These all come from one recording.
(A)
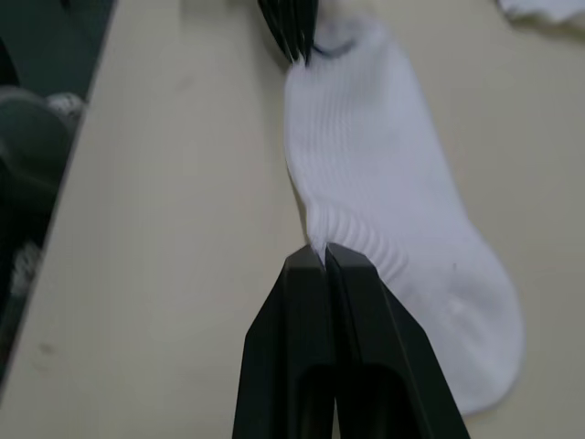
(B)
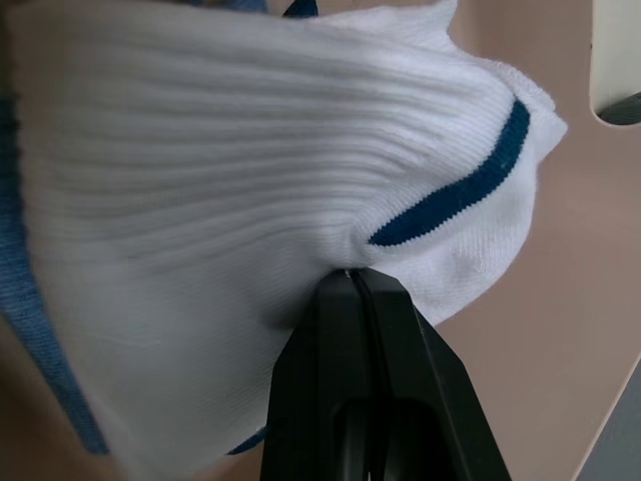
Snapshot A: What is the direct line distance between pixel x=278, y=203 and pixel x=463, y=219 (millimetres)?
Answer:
70mm
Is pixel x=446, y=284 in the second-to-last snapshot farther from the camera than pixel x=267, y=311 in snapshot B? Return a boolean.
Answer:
true
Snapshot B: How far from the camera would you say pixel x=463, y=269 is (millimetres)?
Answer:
96mm
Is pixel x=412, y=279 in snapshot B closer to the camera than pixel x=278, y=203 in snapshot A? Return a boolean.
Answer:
true
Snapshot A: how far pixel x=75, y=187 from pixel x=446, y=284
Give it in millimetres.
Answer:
140mm
